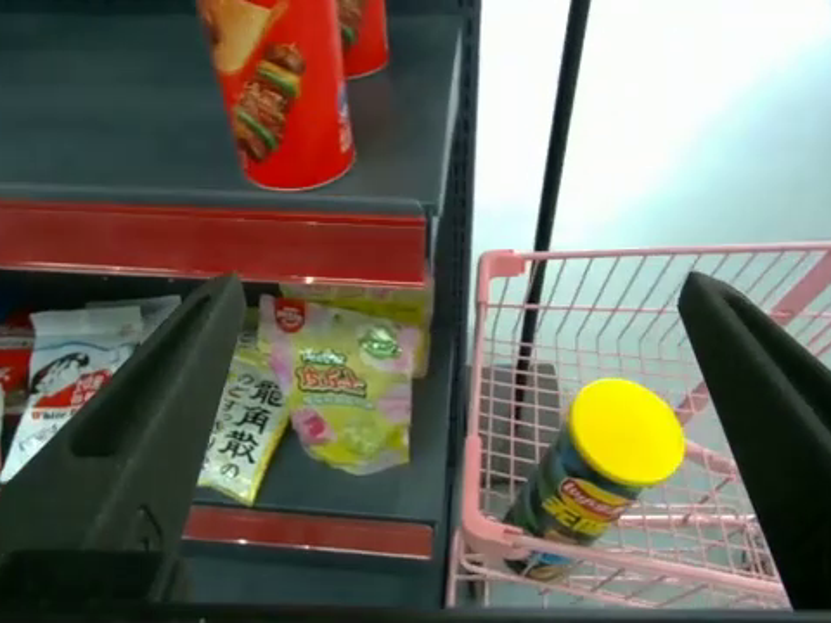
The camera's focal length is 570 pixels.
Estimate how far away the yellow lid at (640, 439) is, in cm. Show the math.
True span ≈ 6.8 cm
Endpoints: (572, 405), (680, 459)
Span in pixels = √((680 − 572)² + (459 − 405)²) = 121 px
Depth = focal length × true span ÷ span in pixels = 570 × 6.8 ÷ 121 = 32.0 cm
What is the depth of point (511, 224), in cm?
194.0
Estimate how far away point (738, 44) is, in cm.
261.3
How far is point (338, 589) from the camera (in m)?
0.96
